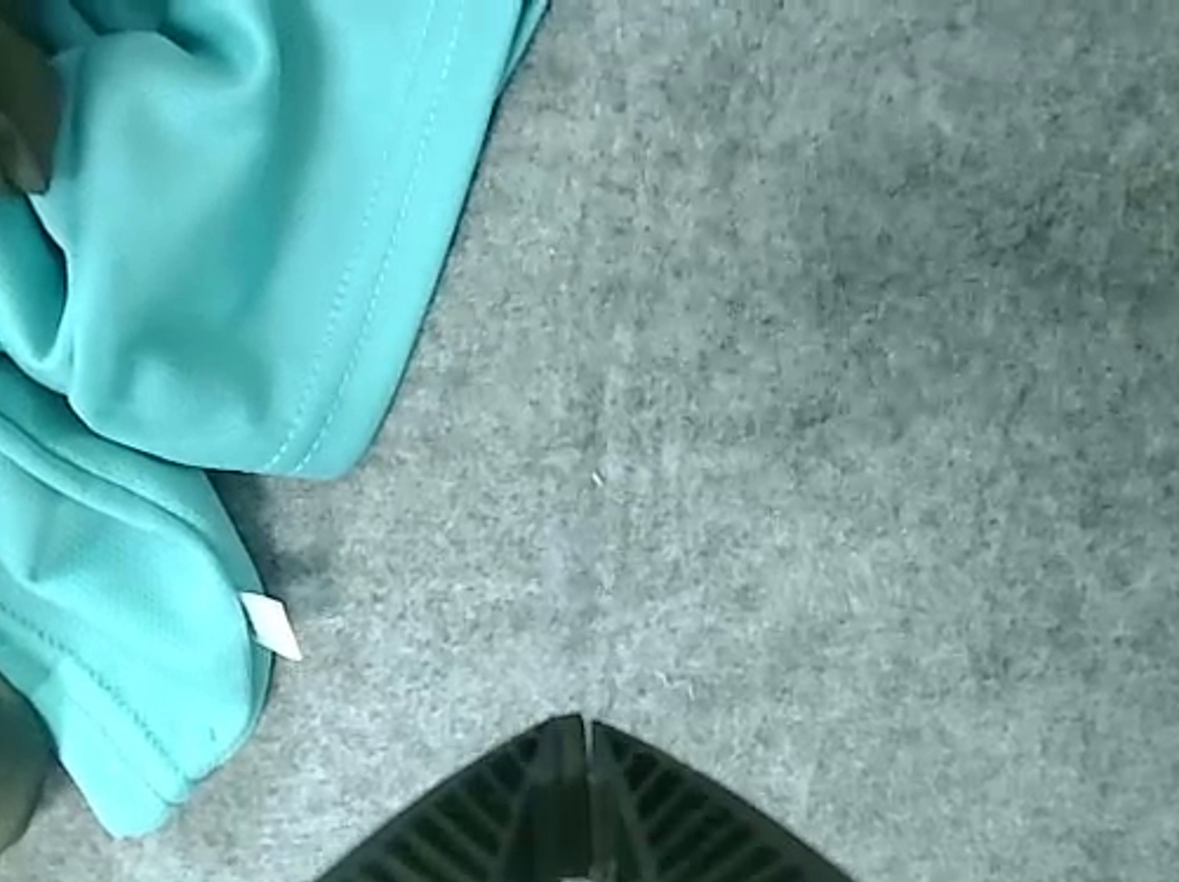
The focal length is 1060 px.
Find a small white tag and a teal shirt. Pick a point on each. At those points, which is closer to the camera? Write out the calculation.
Small white tag: pixel (271, 629), depth: about 21.4 cm
Teal shirt: pixel (210, 295), depth: about 18.7 cm
Comparison: 18.7 < 21.4
Answer: teal shirt
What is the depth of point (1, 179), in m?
0.155
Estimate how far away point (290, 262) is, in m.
0.198
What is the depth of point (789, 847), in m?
0.105
